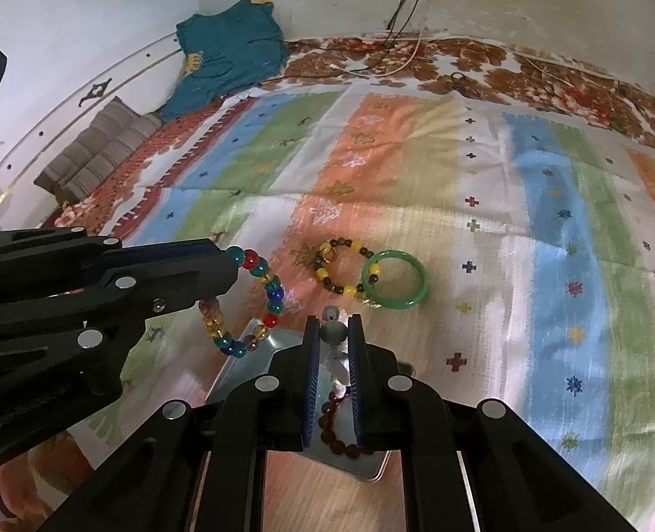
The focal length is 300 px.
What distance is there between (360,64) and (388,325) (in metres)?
0.758

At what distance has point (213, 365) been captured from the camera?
0.285 metres

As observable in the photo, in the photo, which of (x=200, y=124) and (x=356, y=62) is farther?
(x=356, y=62)

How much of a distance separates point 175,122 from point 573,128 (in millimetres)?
1032

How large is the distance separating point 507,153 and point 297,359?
50.7cm

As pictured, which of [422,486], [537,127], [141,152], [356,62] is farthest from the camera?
[356,62]

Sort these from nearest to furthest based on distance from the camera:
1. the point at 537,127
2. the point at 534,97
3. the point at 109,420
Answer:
the point at 109,420 → the point at 537,127 → the point at 534,97

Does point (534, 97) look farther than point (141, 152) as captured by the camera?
No

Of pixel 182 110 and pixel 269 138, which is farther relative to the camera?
pixel 182 110

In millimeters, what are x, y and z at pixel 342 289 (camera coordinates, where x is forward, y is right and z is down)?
(327, 16, 25)

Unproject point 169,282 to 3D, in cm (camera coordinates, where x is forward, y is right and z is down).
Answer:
(9.1, -5.3, 0.6)

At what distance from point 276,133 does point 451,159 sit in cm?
33.9

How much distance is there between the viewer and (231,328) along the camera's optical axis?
1.016 ft

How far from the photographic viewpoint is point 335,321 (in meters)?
0.121

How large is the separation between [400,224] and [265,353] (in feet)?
0.726

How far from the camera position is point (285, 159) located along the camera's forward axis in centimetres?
49.1

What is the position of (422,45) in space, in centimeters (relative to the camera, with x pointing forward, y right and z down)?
(71.2, 28.8, -67.8)

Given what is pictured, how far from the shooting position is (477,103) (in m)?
0.539

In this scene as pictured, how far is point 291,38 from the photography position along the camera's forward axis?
90.8 centimetres

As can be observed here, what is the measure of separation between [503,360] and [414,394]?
22.9 cm

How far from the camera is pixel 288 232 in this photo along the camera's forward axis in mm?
391

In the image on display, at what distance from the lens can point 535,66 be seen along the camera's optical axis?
559 mm

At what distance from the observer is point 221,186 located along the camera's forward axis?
0.477 meters
